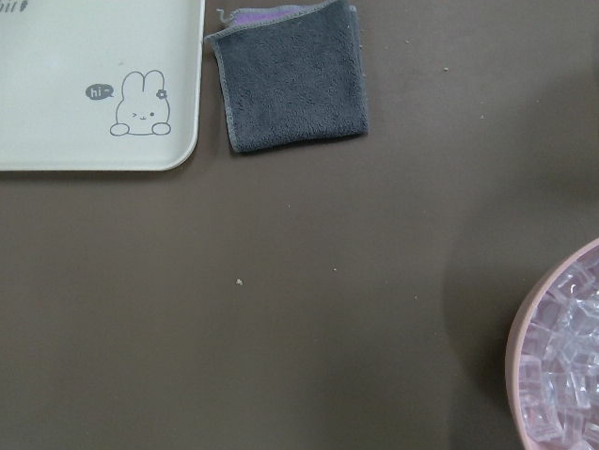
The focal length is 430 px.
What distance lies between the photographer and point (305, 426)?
358 millimetres

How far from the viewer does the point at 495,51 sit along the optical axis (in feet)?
1.22

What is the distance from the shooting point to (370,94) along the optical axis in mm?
381

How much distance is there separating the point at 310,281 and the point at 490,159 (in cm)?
18.1

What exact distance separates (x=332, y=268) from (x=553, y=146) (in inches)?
8.17

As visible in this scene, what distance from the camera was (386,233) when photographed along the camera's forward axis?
1.202ft

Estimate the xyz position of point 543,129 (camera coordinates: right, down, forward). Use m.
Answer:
(0.201, -0.079, 0.358)

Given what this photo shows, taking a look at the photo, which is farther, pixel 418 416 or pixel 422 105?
pixel 422 105

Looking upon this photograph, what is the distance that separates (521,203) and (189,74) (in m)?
0.31

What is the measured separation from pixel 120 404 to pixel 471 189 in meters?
0.35

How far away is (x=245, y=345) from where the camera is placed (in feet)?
1.22

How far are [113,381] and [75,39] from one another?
1.079 ft

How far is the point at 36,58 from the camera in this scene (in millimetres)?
430

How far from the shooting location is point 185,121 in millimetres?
398

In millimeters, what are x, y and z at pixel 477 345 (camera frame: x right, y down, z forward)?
(142, 96, 347)

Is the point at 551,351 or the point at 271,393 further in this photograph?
the point at 271,393

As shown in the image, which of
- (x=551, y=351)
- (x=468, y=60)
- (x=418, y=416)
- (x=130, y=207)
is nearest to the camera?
(x=551, y=351)

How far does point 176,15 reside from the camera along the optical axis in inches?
16.29

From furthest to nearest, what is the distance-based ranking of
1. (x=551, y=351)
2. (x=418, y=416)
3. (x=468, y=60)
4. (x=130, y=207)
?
(x=130, y=207) > (x=468, y=60) > (x=418, y=416) > (x=551, y=351)

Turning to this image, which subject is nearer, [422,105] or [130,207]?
[422,105]

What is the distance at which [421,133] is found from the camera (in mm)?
371

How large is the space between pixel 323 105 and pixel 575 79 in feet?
0.69

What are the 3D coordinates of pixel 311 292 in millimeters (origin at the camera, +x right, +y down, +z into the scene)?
(10, 57, 369)
